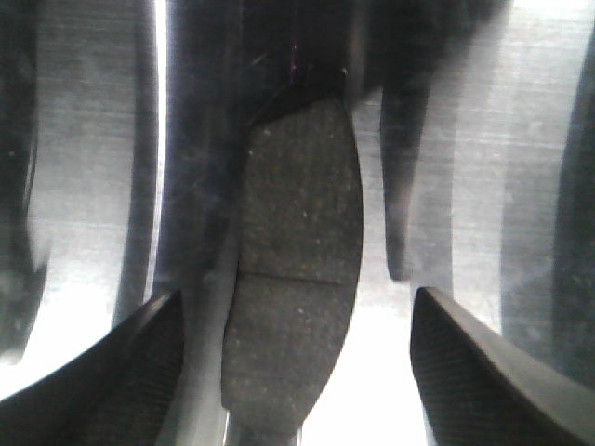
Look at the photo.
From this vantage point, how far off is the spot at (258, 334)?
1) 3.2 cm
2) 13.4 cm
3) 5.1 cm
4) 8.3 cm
2

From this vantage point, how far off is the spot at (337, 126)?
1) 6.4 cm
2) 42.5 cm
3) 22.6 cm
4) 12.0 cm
4

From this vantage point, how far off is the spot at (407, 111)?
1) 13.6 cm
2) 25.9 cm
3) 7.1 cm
1

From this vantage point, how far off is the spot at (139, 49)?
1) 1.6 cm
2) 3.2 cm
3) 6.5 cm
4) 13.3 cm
4

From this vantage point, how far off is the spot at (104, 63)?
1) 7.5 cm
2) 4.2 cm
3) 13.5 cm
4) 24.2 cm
3

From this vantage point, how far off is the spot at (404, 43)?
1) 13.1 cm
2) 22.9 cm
1

